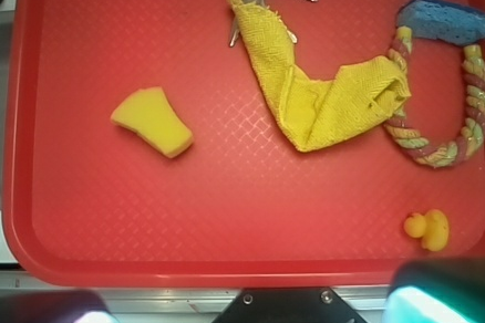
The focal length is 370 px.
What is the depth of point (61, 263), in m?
0.282
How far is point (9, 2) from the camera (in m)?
0.311
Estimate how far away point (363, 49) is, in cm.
30.3
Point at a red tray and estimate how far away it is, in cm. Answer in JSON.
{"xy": [123, 11], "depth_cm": 30.6}
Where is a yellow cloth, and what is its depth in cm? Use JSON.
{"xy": [320, 114], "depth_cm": 27.2}
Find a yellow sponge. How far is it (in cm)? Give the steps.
Pixel: (145, 113)
Edges: (128, 97), (182, 151)
Size in pixels = √((182 − 128)² + (151 − 97)²) = 76 px
Actual size ≈ 5.6 cm
Depth = focal length × actual size / size in pixels = 370 × 5.6 / 76 = 27.3 cm
